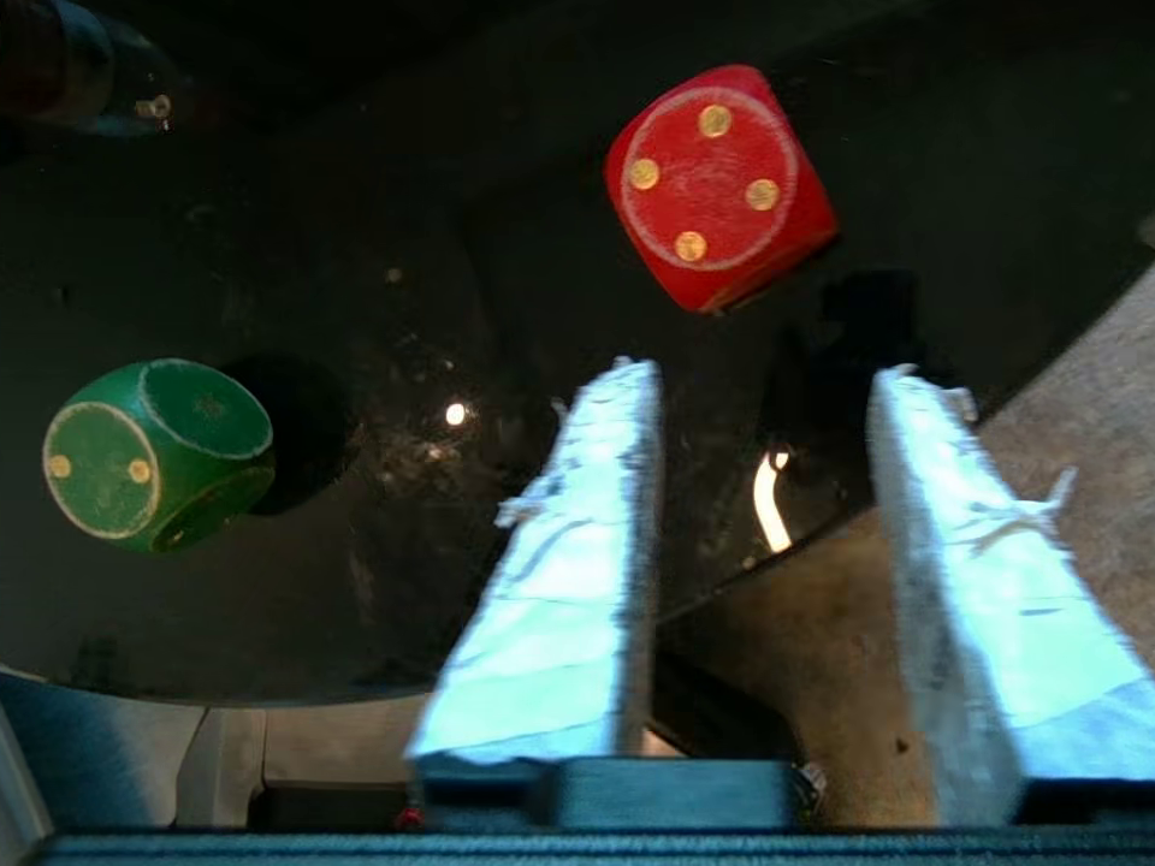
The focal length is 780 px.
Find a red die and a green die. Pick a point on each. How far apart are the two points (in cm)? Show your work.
Red die: pixel (718, 196), depth ≈ 19.7 cm
Green die: pixel (157, 446), depth ≈ 24.6 cm
Difference across the image ≈ 18.9 cm
Depth difference = 24.6 - 19.7 = 4.9 cm
Straight-line distance = √(difference across the image² + depth difference²) = √(18.9² + 4.9²) = 19.5 cm
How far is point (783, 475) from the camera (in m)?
0.26
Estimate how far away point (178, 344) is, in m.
0.30
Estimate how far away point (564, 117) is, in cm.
25.8
